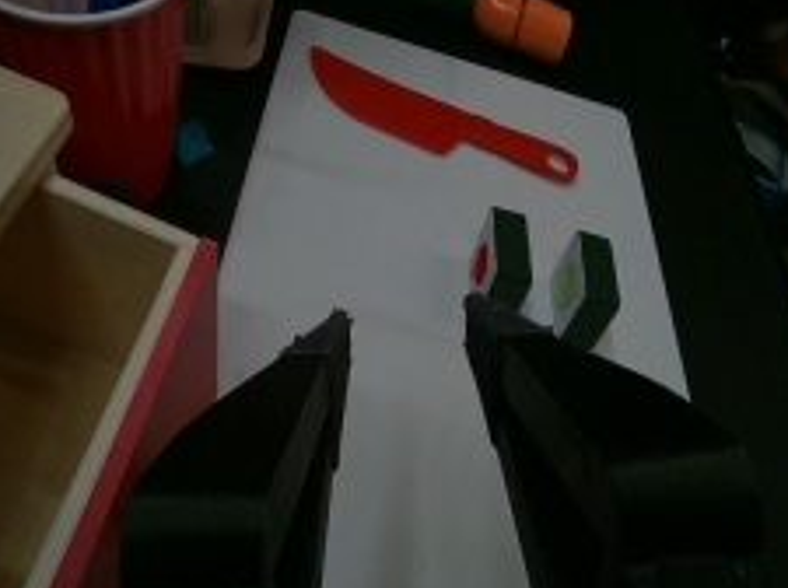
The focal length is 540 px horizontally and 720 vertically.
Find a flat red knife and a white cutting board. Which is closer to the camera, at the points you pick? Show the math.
Flat red knife: at (425, 113), depth ≈ 38.5 cm
White cutting board: at (358, 246), depth ≈ 32.1 cm
Comparison: 32.1 < 38.5
Closer: white cutting board
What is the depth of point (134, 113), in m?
0.252
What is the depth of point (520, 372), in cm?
10.3
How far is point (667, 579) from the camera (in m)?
0.069
